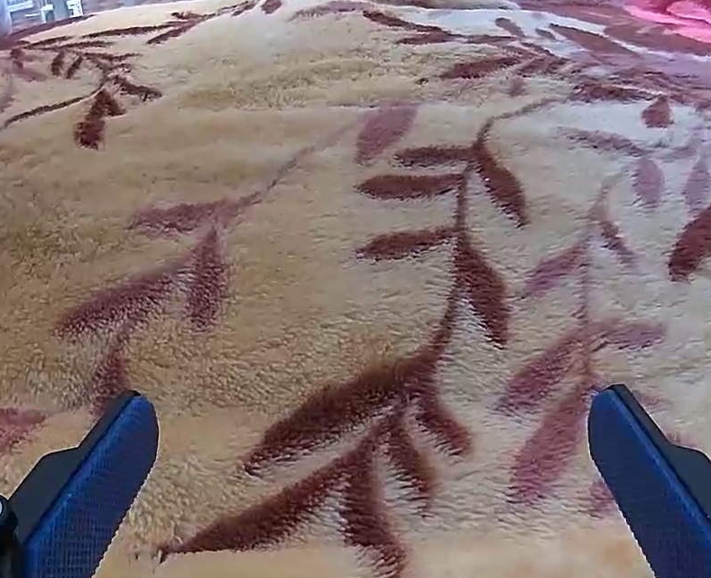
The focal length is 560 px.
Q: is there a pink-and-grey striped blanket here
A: No.
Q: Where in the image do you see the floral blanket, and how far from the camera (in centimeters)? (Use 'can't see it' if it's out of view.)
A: (372, 219), 22.0 cm
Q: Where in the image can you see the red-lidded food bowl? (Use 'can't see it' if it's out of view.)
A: can't see it
